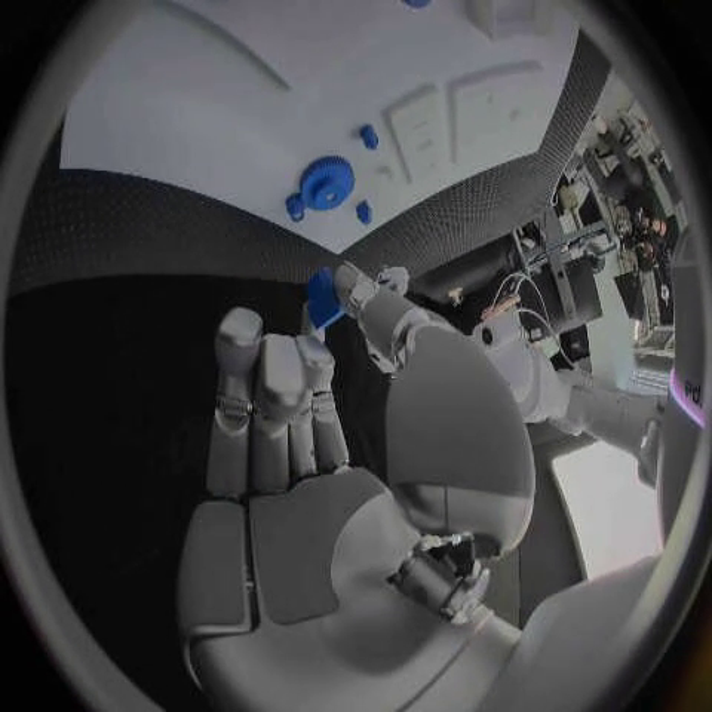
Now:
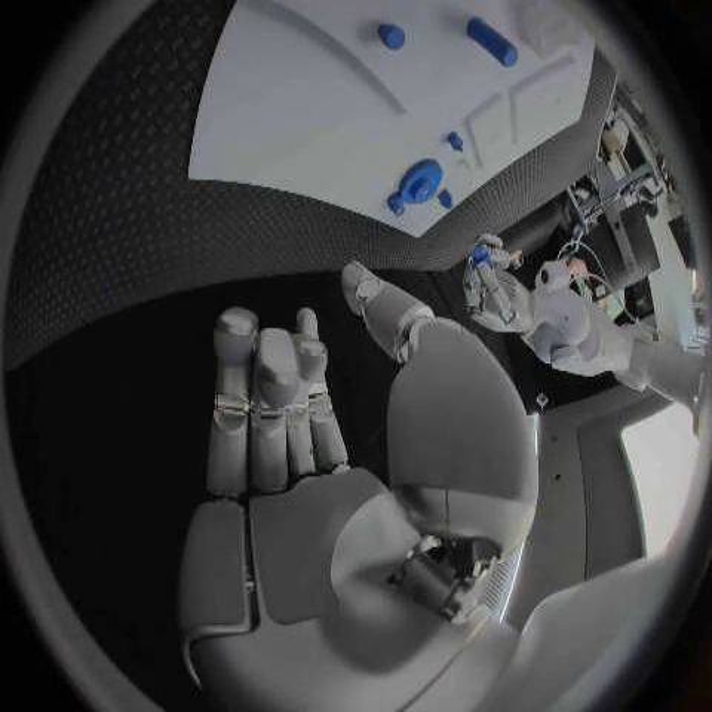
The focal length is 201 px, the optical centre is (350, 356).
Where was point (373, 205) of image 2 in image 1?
[270, 206]
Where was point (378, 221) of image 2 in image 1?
[281, 228]
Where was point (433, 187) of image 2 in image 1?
[343, 193]
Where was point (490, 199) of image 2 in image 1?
[423, 225]
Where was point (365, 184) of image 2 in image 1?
[253, 179]
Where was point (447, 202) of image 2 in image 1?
[364, 217]
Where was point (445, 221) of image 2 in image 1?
[368, 241]
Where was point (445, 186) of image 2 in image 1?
[361, 195]
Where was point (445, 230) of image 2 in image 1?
[371, 252]
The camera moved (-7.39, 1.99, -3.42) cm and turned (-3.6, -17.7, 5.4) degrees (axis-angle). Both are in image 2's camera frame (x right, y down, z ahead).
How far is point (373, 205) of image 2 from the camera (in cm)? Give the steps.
Same point in image 1: (270, 206)
Lens distortion: too large to triangulate
Depth by eye ~ 23.7 cm
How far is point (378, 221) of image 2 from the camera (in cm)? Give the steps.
Same point in image 1: (281, 228)
Lens distortion: too large to triangulate
Depth by eye ~ 28.2 cm
